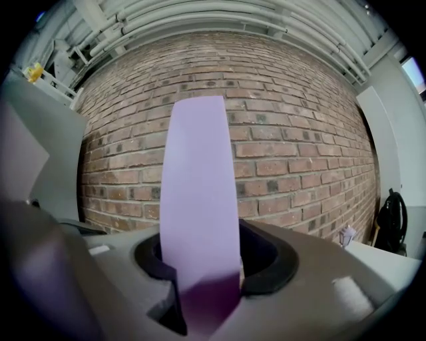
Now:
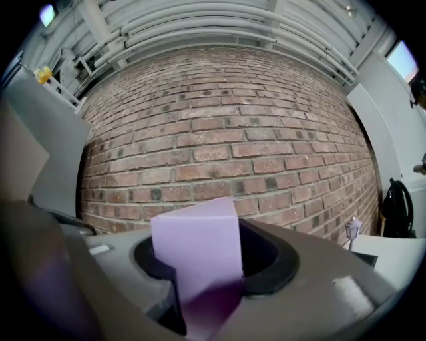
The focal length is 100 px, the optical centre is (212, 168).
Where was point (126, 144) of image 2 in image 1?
[124, 139]
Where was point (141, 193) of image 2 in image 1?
[142, 191]
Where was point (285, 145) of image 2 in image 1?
[291, 146]
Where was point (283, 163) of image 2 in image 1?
[286, 165]
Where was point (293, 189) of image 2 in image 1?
[293, 193]
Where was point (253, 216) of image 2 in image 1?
[252, 218]
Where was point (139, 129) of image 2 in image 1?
[138, 123]
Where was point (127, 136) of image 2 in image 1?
[125, 130]
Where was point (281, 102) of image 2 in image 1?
[290, 98]
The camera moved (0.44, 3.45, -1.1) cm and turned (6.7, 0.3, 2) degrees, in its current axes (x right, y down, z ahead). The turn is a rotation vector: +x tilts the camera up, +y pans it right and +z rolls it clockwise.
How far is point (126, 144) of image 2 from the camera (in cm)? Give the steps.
Same point in image 1: (124, 139)
Lens distortion: too large to triangulate
Depth ≈ 34.0 cm
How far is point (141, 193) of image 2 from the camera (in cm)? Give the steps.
Same point in image 1: (142, 191)
Lens distortion: too large to triangulate
Depth ≈ 29.1 cm
